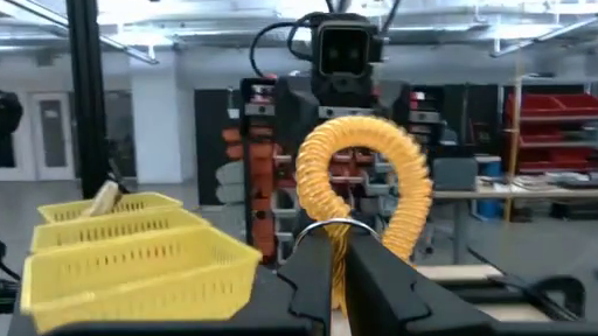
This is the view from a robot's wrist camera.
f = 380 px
Operator: What is the true 3D distance from the surface at [34, 41] to the surface at [568, 196]? Reply in plain English.
Robot: distance from the surface at [34, 41] to the surface at [568, 196] is roughly 5.63 m
Operator: I'm wondering how far the surface at [546, 34] is from the surface at [140, 112]. Reply in plain English.
Robot: The segment joining the surface at [140, 112] and the surface at [546, 34] has a length of 5.24 m.
Operator: Measure how far the surface at [244, 29] and the surface at [402, 67] are from each other. Reply in plain English.
Robot: From the surface at [244, 29] to the surface at [402, 67] it is 2.04 m.
Operator: How far back from the lens is the surface at [244, 29]? Reply in plain English.
Robot: The z-distance from the camera to the surface at [244, 29] is 4.60 m.
Operator: i need the depth for the surface at [472, 135]
Reply in plain English.
Robot: The distance from the camera to the surface at [472, 135] is 4.74 m.
Operator: please estimate depth for the surface at [402, 67]
Reply in plain English.
Robot: The distance between the lens and the surface at [402, 67] is 4.85 m.
Operator: What's the camera depth reading for the surface at [568, 196]? Reply in plain English.
Robot: Measured from the camera, the surface at [568, 196] is 2.10 m away.
Operator: Check: the surface at [34, 41] nearer than 11 m to camera? (Y/N)
Robot: Y.
